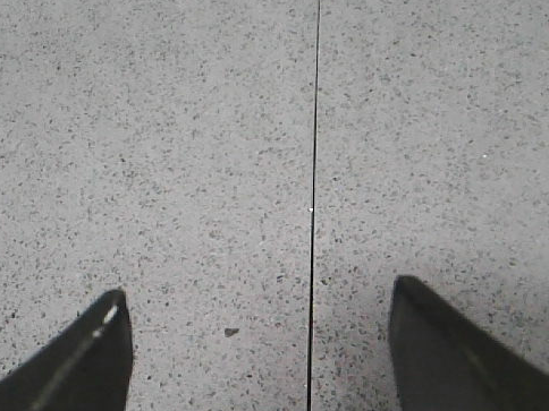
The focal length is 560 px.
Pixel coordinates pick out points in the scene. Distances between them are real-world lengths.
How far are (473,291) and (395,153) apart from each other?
0.086 m

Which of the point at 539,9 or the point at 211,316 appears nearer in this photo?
the point at 211,316

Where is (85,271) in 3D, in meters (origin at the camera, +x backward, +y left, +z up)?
(-0.315, 0.107, -0.037)

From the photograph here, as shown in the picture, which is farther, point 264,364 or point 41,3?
point 41,3

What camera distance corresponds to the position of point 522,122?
1.056 ft

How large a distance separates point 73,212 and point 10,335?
75mm

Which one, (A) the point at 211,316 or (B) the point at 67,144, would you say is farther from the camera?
(B) the point at 67,144

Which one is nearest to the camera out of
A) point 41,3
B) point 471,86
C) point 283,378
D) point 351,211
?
point 283,378

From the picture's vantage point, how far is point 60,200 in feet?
1.096

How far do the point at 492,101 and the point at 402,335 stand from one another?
25.7 centimetres

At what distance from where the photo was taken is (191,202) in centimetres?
32.5

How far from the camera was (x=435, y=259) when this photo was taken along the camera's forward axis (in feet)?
0.975

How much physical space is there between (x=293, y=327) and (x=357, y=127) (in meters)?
0.123

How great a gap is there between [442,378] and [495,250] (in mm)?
224

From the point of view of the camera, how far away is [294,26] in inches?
14.38

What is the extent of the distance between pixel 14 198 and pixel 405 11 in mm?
273

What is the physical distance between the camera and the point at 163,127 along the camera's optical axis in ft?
1.136

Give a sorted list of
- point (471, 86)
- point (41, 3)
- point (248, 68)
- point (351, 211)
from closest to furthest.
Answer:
point (351, 211) → point (471, 86) → point (248, 68) → point (41, 3)

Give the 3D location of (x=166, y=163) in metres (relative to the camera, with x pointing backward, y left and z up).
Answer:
(-0.336, 0.066, 0.025)

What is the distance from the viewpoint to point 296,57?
1.168 feet

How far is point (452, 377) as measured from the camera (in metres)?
0.086

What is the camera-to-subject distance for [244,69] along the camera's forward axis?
356mm

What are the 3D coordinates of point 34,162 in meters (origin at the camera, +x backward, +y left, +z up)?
(-0.346, 0.150, 0.027)
